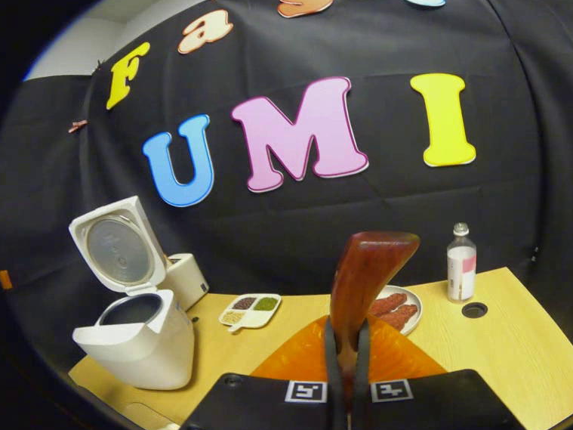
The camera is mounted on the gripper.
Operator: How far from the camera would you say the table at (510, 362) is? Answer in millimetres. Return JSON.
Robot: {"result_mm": 175}
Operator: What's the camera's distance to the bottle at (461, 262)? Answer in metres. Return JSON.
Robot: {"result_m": 0.347}
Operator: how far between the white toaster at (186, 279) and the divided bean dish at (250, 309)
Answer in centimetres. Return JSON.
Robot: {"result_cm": 25.3}
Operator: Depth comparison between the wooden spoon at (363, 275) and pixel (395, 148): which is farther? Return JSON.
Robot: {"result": "pixel (395, 148)"}
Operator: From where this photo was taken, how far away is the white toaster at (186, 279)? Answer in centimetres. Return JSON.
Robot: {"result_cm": 71.5}
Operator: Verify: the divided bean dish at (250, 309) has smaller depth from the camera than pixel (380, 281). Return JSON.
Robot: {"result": false}
